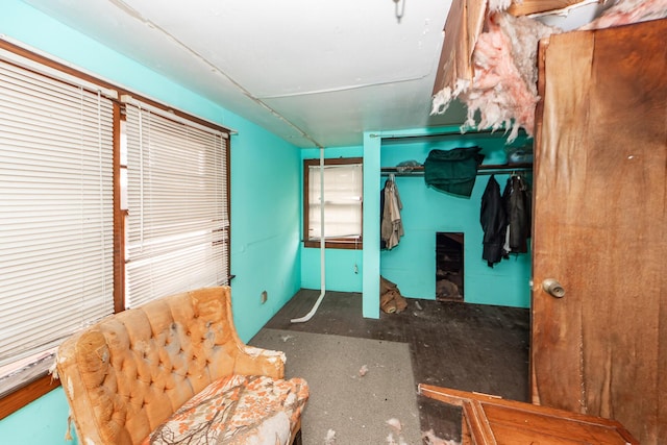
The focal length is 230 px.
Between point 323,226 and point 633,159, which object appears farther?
point 323,226

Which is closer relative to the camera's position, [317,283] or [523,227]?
[523,227]

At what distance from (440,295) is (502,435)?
9.44 feet

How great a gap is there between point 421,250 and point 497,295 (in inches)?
46.2

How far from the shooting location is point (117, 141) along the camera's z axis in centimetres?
125

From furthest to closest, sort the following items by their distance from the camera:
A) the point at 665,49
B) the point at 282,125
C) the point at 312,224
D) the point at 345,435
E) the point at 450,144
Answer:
the point at 312,224, the point at 450,144, the point at 282,125, the point at 345,435, the point at 665,49

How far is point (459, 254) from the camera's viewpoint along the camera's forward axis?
3229 mm

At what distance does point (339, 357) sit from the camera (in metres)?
2.14

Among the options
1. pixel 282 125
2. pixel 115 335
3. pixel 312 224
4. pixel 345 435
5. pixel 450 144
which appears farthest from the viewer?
pixel 312 224

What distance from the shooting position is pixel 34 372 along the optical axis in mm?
957

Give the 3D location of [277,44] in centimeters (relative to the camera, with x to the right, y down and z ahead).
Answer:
(-29, -94, 121)

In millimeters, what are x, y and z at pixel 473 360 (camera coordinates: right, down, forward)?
(1298, 1274, 2111)

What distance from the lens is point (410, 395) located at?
1715 millimetres

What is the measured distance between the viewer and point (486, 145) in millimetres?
3043

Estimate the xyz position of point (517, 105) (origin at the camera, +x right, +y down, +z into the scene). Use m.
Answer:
(0.75, -0.47, 0.93)

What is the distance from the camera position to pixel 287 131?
277 cm

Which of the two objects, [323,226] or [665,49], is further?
[323,226]

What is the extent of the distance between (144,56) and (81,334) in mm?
1451

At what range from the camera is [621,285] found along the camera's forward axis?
2.45 feet

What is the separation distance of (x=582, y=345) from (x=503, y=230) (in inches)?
94.7

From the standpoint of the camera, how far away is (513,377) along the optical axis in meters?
1.89

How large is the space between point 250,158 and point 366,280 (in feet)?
6.48

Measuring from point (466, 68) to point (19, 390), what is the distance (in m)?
2.07
